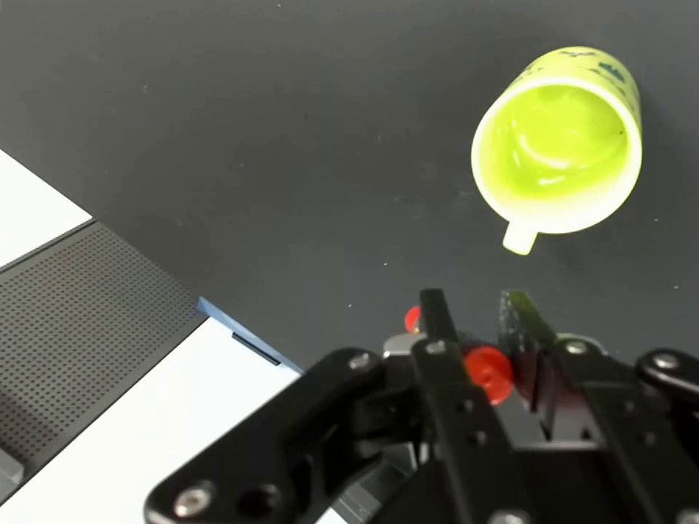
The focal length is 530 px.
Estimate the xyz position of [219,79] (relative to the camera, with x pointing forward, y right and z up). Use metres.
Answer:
(0.465, -0.110, 0.156)

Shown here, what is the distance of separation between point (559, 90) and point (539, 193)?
0.069 m

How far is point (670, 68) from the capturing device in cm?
31.8

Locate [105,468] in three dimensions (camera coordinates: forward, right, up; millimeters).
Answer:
(1020, -450, -384)

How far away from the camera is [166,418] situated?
43.35 inches

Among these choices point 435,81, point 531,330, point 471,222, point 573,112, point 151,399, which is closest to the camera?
point 531,330

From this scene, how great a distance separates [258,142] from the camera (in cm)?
48.2

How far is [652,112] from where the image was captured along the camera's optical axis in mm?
334

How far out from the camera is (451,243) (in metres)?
0.452

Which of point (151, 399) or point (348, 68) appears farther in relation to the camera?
point (151, 399)

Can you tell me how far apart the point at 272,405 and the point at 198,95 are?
0.434 metres

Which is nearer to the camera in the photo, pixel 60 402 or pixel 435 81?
pixel 435 81

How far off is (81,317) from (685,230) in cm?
102.2

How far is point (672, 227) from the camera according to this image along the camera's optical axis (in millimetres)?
366

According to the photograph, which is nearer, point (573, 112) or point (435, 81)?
point (573, 112)

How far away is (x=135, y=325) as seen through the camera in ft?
3.568

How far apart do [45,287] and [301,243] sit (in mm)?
758

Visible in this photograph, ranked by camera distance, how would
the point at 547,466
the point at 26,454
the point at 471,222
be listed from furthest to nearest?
1. the point at 26,454
2. the point at 471,222
3. the point at 547,466

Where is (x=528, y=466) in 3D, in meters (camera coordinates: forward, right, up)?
(0.089, 0.030, -0.035)

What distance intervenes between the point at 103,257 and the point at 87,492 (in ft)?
1.484

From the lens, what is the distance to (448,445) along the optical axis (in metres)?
0.086

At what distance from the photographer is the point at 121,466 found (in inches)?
40.66
